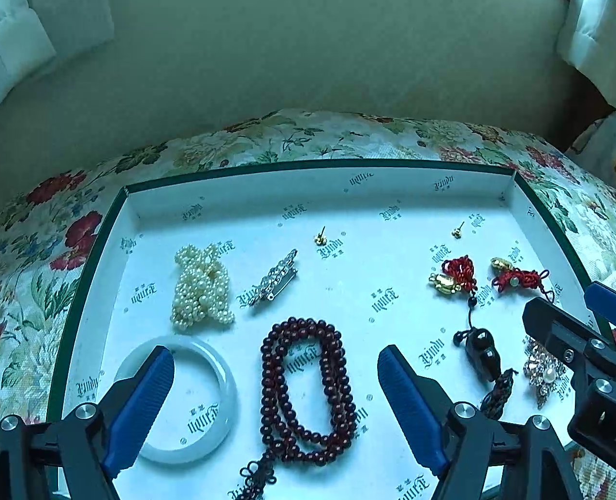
The camera sees the surface at (335, 326) at a depth of 16.1 cm.
Depth-wise, of the surface at (343, 360) and the surface at (149, 65), the nearer is the surface at (343, 360).
The scene depth at the surface at (236, 443) is 11.8 cm.
Looking at the surface at (447, 149) and the surface at (493, 212), what sits nearer the lens is the surface at (493, 212).
Seen from the camera, the surface at (225, 325) lies at a depth of 16.0 cm.
